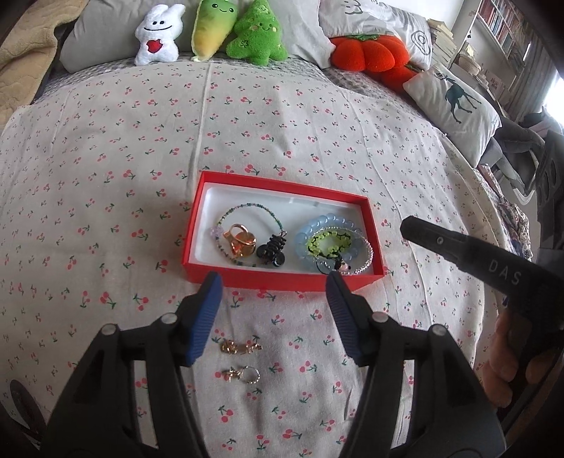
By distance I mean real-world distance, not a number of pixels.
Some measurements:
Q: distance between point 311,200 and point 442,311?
26.4cm

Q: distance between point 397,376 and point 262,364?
15.4cm

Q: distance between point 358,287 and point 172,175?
24.6cm

